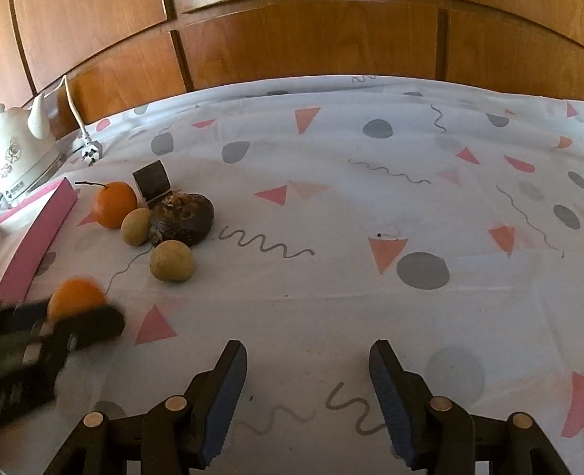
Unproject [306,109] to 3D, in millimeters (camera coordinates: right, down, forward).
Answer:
(13, -127, 270)

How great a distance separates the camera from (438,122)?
0.252 m

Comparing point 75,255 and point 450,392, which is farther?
point 75,255

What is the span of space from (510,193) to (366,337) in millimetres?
180

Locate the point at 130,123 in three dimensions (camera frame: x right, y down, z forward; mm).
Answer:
(-269, -196, 410)

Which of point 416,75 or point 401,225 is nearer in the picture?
point 401,225

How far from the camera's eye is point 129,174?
0.917ft

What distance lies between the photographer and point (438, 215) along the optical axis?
17.9 cm

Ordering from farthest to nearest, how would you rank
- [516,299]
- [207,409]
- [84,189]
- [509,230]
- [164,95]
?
[164,95] → [84,189] → [509,230] → [516,299] → [207,409]

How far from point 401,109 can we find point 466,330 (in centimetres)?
22.4

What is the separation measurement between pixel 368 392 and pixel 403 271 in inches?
2.74

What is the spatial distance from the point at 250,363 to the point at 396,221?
12.3 cm

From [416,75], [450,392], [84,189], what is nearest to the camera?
[450,392]

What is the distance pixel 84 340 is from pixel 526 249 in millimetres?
257

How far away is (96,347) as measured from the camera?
134 mm

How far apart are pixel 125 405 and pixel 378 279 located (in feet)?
0.478

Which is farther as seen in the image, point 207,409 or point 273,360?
point 273,360

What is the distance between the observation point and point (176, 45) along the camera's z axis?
362 millimetres

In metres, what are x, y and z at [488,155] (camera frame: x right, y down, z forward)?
(0.188, -0.085, 0.230)

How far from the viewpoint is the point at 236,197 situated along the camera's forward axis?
22.0 centimetres

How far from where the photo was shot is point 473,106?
0.310 meters

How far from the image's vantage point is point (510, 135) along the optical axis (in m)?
0.234

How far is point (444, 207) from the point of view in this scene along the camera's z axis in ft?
0.605
